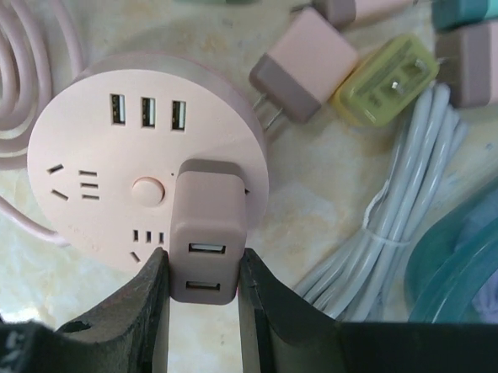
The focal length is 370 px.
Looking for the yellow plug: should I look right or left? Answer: right
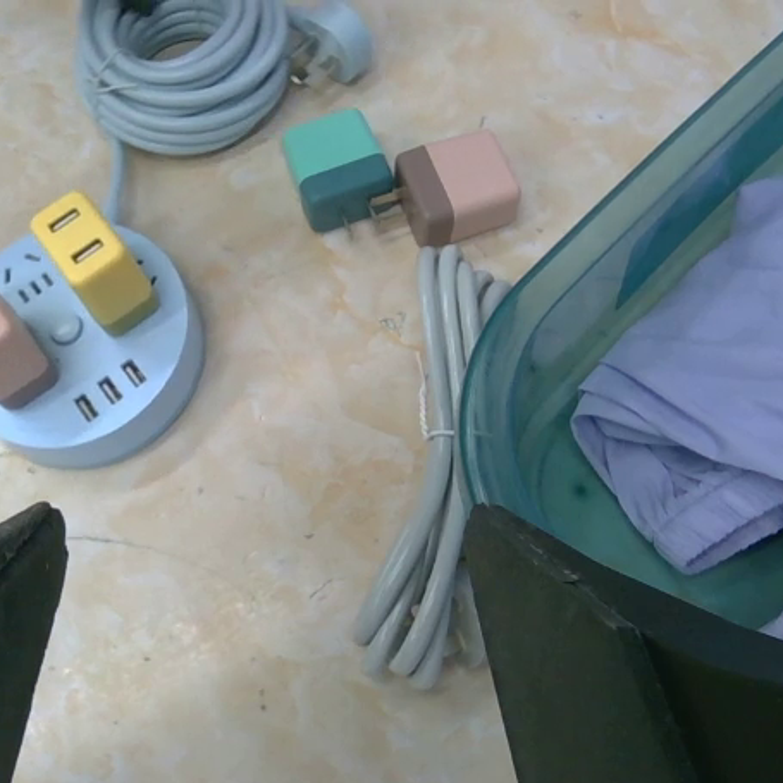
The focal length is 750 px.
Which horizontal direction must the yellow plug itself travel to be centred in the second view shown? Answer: right
